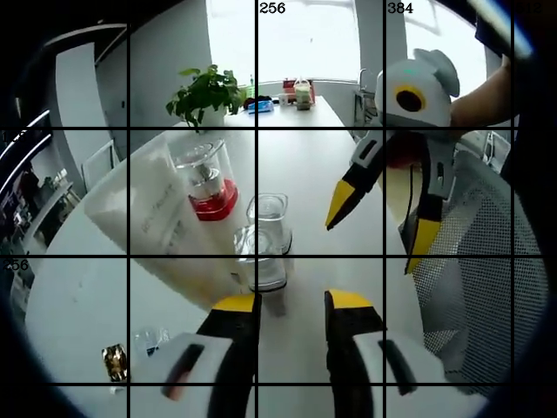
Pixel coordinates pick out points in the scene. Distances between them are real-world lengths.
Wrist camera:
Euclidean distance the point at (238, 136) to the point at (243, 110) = 61.8 cm
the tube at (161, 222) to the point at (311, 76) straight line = 231.4 cm
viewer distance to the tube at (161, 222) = 7.5 cm
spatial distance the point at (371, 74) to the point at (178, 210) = 238.0 cm
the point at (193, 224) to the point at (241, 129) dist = 71.4 cm
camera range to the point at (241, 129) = 71.6 cm
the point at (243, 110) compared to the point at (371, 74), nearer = the point at (243, 110)
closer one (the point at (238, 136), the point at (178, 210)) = the point at (178, 210)
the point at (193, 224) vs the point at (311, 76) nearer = the point at (193, 224)
